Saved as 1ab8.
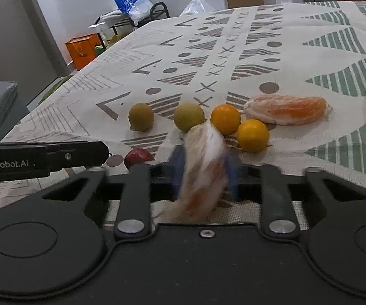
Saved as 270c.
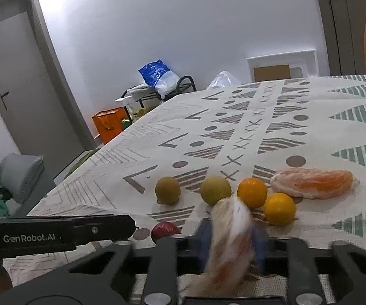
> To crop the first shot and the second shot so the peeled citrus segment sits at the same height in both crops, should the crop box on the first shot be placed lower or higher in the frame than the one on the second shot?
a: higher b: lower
a: higher
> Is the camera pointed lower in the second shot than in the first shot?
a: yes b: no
b: no
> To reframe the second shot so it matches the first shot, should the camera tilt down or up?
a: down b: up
a: down
